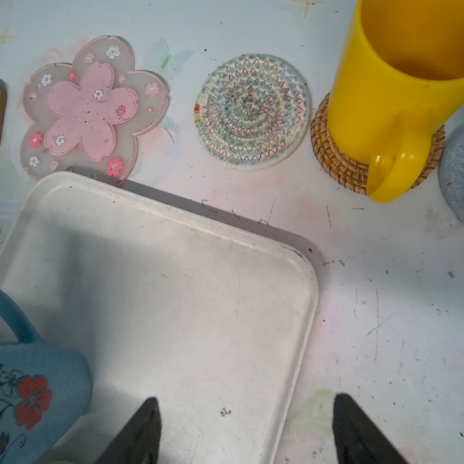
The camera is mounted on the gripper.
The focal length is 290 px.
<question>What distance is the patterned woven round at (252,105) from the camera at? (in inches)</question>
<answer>10.3 in</answer>
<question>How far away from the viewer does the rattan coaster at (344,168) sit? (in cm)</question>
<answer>23.9 cm</answer>
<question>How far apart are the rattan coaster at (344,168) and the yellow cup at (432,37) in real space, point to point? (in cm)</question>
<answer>9.5 cm</answer>
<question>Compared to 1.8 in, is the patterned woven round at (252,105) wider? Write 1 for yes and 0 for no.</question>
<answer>1</answer>
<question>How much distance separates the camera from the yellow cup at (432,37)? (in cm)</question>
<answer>19.1 cm</answer>
